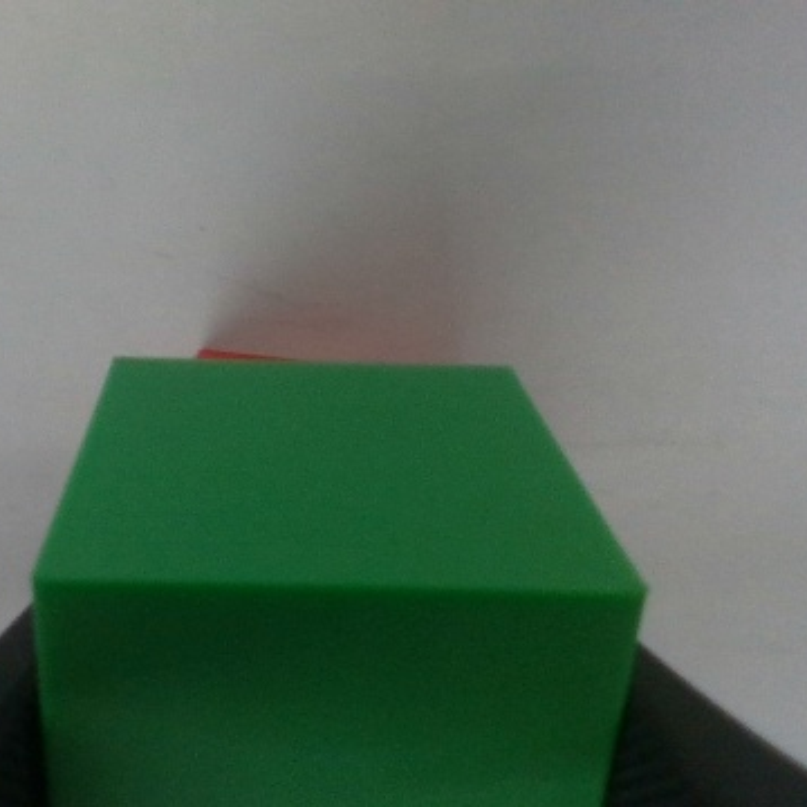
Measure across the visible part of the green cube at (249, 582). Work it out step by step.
Real span: about 5.6 cm
Endpoints: (34, 582), (642, 582)
Span in pixels = 642 - 34 = 608 px
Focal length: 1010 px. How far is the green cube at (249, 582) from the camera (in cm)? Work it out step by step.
Depth = focal length * real span / span in pixels = 1010 * 5.6 / 608 = 9.3 cm
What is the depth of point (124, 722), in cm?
9.6
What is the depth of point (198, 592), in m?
0.09
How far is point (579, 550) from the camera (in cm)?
10.1
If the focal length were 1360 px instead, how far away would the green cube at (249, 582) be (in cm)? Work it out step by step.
Depth = focal length * real span / span in pixels = 1360 * 5.6 / 608 = 12.5 cm
